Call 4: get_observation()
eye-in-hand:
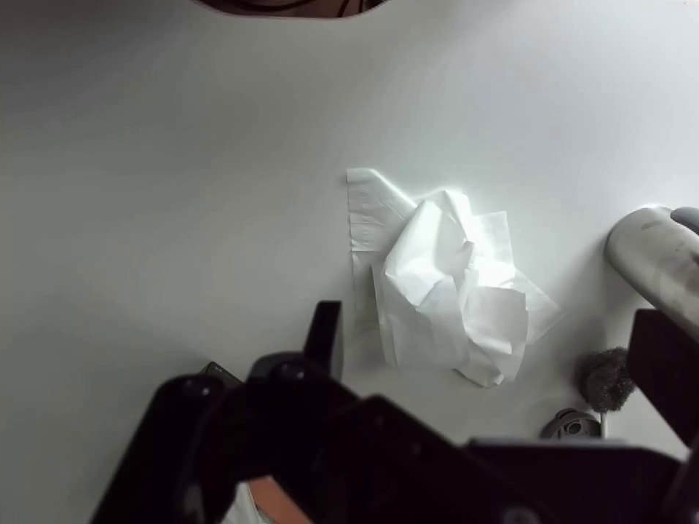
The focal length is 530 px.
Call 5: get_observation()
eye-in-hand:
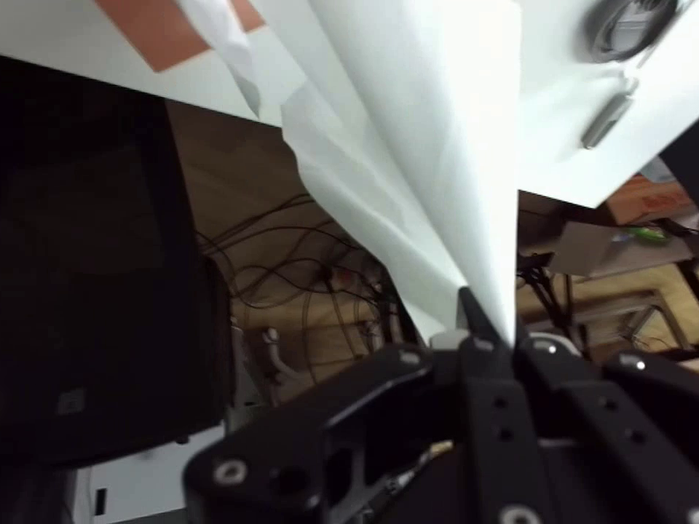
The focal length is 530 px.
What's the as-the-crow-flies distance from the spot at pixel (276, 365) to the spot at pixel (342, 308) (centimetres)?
32.5 centimetres
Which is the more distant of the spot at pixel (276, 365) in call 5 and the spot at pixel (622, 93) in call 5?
the spot at pixel (276, 365) in call 5
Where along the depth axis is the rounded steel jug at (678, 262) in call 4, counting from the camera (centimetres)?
50.4 centimetres
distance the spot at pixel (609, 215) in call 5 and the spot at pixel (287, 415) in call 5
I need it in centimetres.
236.8 centimetres
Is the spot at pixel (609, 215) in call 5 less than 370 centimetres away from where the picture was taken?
yes
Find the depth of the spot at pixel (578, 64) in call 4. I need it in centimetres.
56.1 centimetres
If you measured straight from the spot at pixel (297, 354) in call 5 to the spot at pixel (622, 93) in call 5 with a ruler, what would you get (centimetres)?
180.2 centimetres
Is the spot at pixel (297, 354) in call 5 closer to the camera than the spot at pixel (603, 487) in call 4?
no
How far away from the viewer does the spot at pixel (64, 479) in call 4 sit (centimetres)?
81.0 centimetres
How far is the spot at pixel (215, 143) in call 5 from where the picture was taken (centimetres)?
134.5 centimetres
